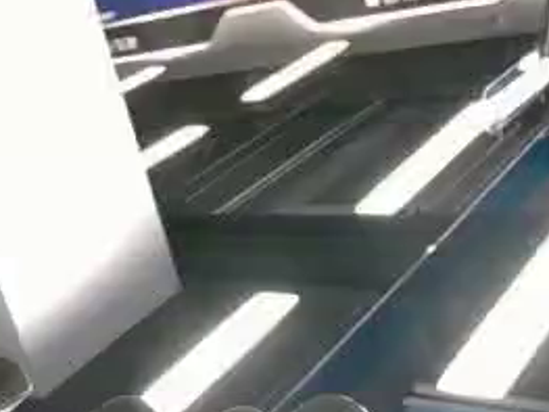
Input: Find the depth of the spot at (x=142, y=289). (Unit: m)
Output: 3.820m
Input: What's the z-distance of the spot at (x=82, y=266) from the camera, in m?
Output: 3.579m
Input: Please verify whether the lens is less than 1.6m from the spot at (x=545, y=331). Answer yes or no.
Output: no
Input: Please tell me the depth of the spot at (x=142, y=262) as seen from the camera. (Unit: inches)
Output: 150.5in
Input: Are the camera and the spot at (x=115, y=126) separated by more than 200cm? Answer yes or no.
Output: yes
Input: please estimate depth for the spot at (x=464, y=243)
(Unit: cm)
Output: 331.8cm
